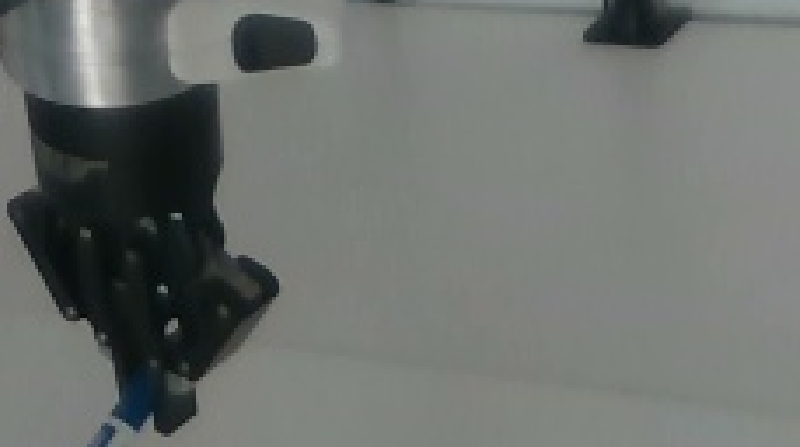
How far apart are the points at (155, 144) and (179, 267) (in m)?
0.060
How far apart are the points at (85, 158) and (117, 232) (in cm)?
5.9
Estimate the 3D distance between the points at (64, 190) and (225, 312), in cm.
7.8
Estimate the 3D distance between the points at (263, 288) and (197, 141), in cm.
6.6
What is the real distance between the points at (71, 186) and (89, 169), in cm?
1.3
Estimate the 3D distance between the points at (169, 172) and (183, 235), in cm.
3.1
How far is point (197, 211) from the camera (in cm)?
83.1
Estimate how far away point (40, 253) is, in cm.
90.0
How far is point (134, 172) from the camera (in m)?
0.806
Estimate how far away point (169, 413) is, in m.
0.914
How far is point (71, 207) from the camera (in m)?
0.822
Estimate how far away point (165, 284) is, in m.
0.856
